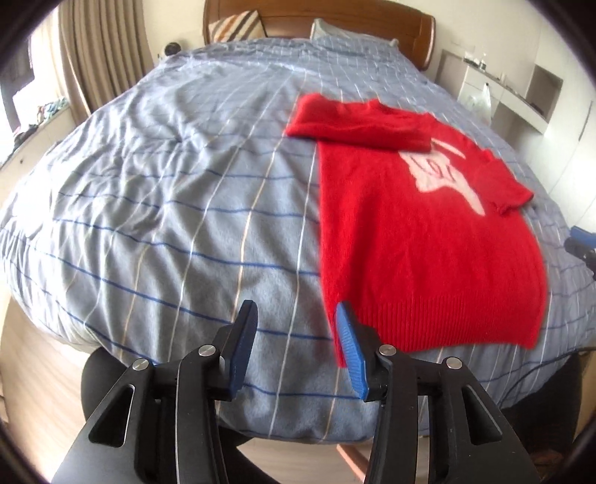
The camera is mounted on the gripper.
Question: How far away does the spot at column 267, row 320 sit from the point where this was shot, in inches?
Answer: Roughly 6.7 in from the viewpoint.

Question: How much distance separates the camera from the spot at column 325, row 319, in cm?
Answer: 17.2 cm, roughly.

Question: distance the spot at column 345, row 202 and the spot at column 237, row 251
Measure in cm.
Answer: I'd say 10.7 cm.

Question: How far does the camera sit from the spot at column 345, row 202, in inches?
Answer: The depth is 8.1 in.

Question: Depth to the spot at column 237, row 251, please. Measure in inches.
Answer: Its depth is about 7.4 in.

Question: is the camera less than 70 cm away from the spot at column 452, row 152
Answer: Yes.

